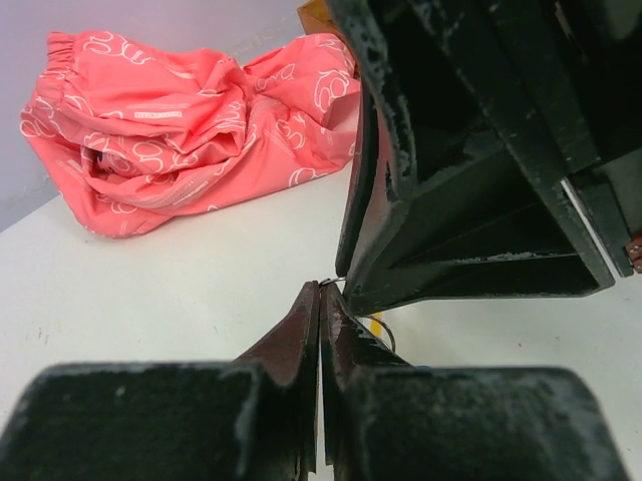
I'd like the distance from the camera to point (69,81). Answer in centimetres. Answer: 36.3
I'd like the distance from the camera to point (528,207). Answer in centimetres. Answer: 9.3
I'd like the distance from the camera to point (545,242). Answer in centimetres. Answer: 9.1
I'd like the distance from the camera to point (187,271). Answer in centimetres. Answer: 35.4
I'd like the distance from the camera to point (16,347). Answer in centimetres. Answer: 36.5
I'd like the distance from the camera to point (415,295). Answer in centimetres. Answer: 12.7
